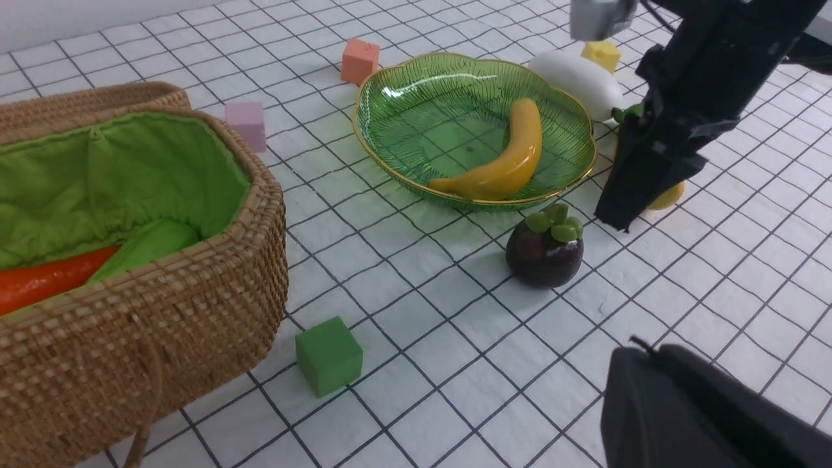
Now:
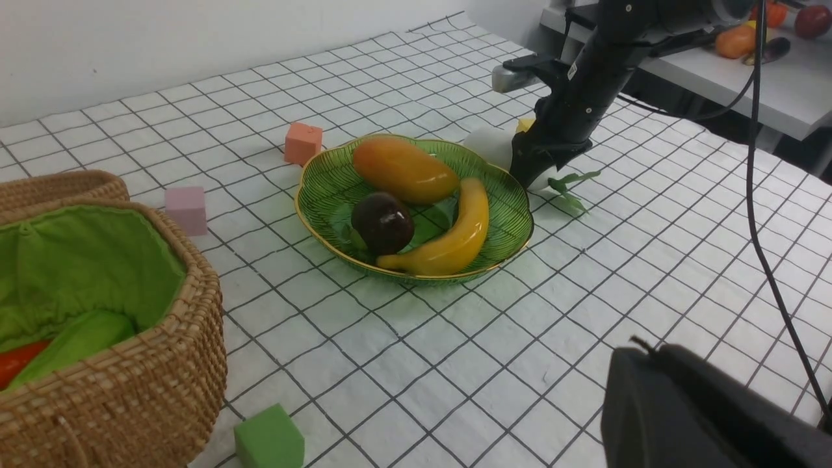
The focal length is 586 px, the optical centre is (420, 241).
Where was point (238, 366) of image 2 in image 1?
[298, 280]
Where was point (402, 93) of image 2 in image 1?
[461, 10]
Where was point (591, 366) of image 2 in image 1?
[649, 299]
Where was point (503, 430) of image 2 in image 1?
[556, 356]
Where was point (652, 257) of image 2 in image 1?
[720, 192]
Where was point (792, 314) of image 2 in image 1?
out of view
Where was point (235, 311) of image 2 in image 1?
[294, 227]
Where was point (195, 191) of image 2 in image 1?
[254, 107]
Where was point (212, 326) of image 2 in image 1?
[276, 237]
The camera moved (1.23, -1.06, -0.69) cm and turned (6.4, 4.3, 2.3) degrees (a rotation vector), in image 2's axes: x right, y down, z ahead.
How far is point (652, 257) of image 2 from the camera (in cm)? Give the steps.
Same point in image 1: (720, 192)
Lens distortion: small
Corrected for the turn = (720, 192) rotated by (-6.4, -4.3, -2.3) degrees = (665, 247)
Parallax in x = 665 − 652 = 13 px
Pixels from centre = 665 − 420 = 245 px
Depth = (focal length × move right − pixels from centre × move ahead) ÷ parallax = (586 × 1.23 − 245 × (-0.69)) ÷ 13 = (720.78 − (-169.05)) ÷ 13 = 889.83 ÷ 13 = 68.4 cm
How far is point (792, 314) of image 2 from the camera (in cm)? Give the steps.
Same point in image 1: out of view, so can't triangulate
Estimated depth ≈ 63.2 cm
